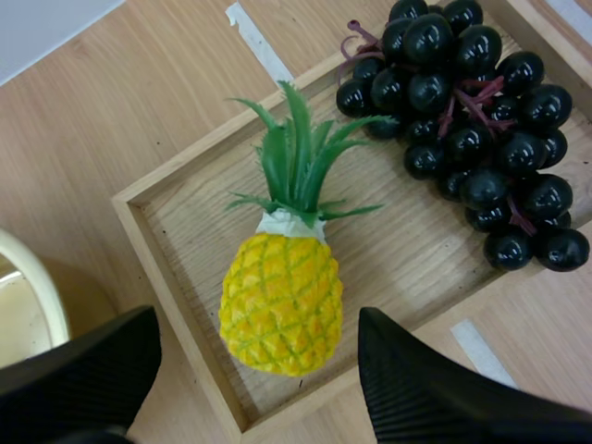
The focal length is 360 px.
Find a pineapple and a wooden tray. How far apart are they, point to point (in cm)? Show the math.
Pineapple: at (280, 314), depth ≈ 14.4 cm
Wooden tray: at (410, 258), depth ≈ 19.7 cm
Gap across the image ≈ 7.0 cm
Depth gap = 19.7 − 14.4 = 5.3 cm
Total distance = √(gap across the image² + depth gap²) = √(7.0² + 5.3²) = 8.8 cm
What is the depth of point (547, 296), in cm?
18.9
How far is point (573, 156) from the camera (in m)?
0.193
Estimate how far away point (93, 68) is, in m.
0.264
